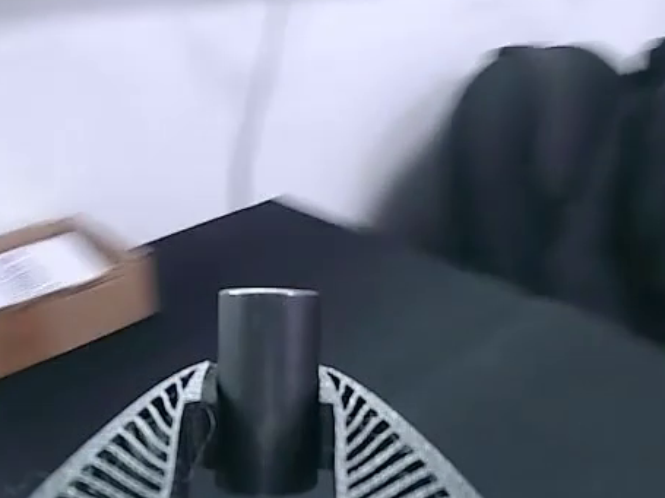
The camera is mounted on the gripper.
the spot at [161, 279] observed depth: 566 mm
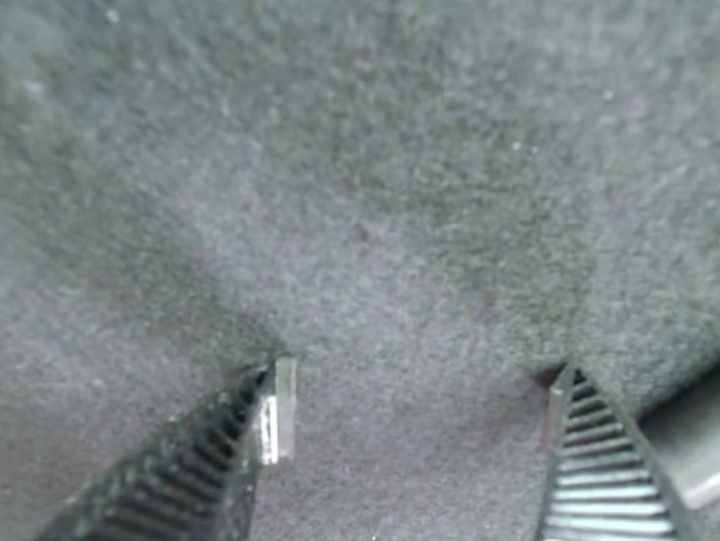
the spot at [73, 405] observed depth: 134 mm
